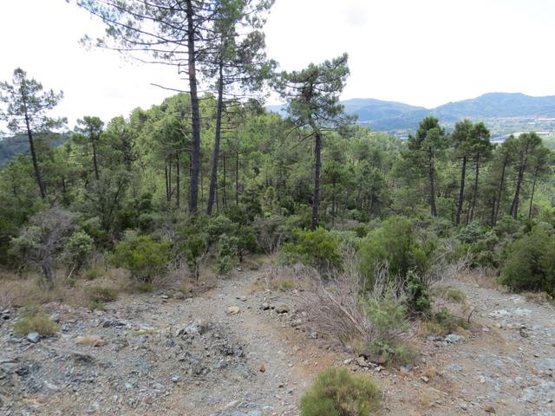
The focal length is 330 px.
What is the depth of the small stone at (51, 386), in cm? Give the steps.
Edges: (43, 382), (58, 390)
Actual size ≈ 18.2 cm
Size in pixels = √((58 - 43)² + (390 - 382)²) = 17 px
Distance = focal length · actual size / size in pixels = 330 · 18.2 / 17 = 353.3 cm
